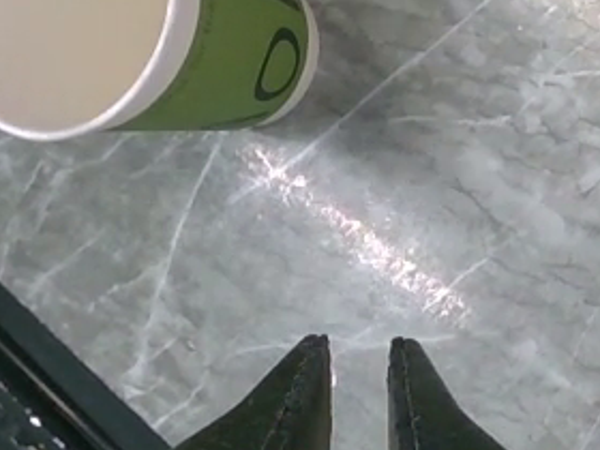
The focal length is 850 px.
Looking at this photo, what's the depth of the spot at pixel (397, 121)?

31.3 cm

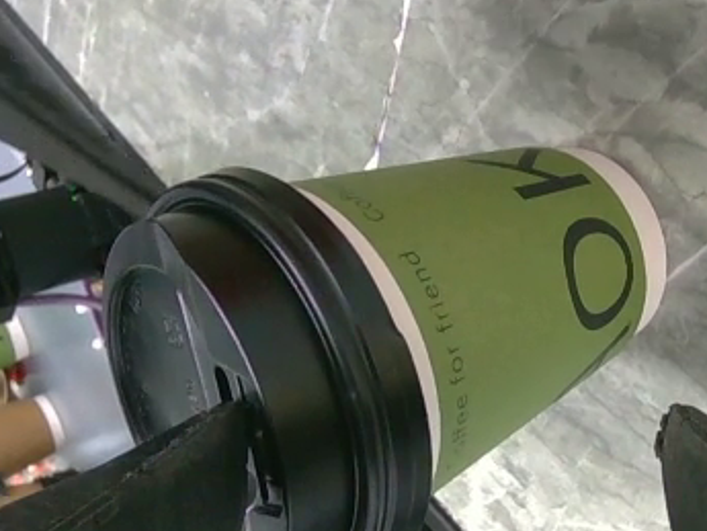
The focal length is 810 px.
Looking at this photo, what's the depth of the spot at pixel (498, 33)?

23.9 cm

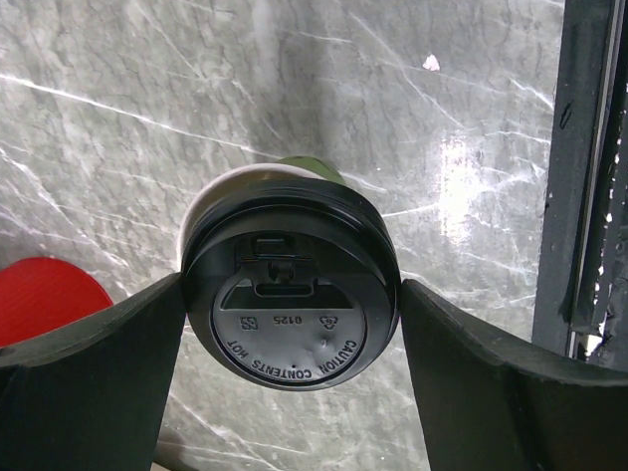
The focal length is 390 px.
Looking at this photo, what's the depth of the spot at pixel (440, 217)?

26.4 cm

